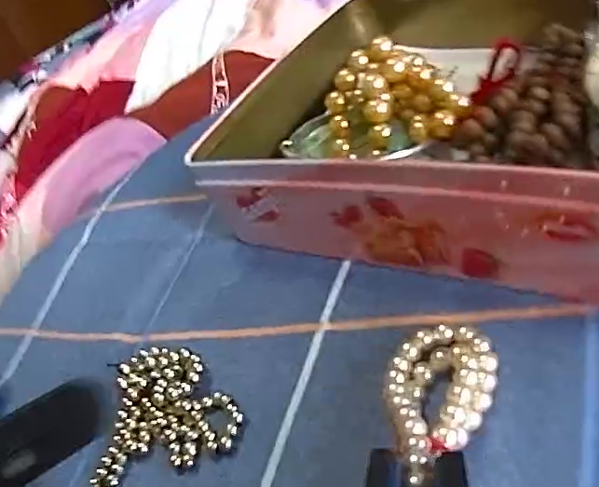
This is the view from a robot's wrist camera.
Q1. camera to the point at (239, 144) distance pls
I need it in cm. Leave out the unit.
A1. 26

Q2. camera to the point at (129, 184) distance pls
I need it in cm. Leave out the unit.
A2. 35

Q3. camera to the point at (175, 10) distance pls
I need it in cm. Leave out the unit.
A3. 91

Q4. camera to the point at (435, 391) distance pls
I need it in cm. Leave out the unit.
A4. 14

Q5. camera to the point at (20, 36) distance pls
I need it in cm. Leave out the unit.
A5. 294

Q6. camera to the point at (314, 263) distance pls
I need it in cm. Leave out the unit.
A6. 23

Q7. How far from the point at (175, 10) is the point at (435, 391) (cm)? Leave out the unit.
A7. 92

Q8. How far is the point at (314, 263) away from the point at (20, 36) (cm)? Leave out the unit.
A8. 343

